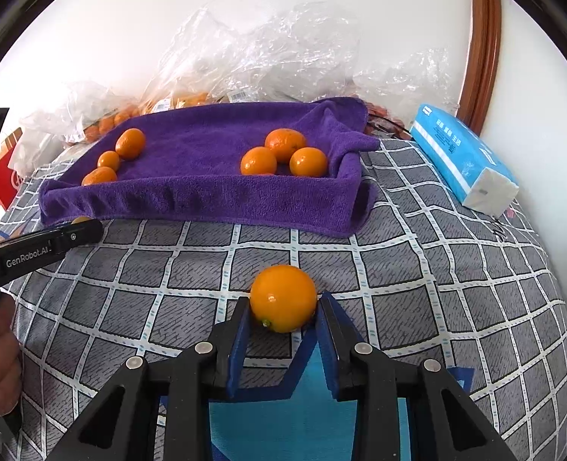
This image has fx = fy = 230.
farthest of the surface at x=387, y=376 and the surface at x=289, y=344 = the surface at x=289, y=344
farther target (the surface at x=187, y=374, the surface at x=239, y=253) = the surface at x=239, y=253
Distance (the surface at x=239, y=253, the surface at x=187, y=374) = 3.8 inches
camera distance difference the surface at x=351, y=150 vs the surface at x=203, y=361 = 4.6 inches
the surface at x=339, y=179 z-depth = 6.0 inches
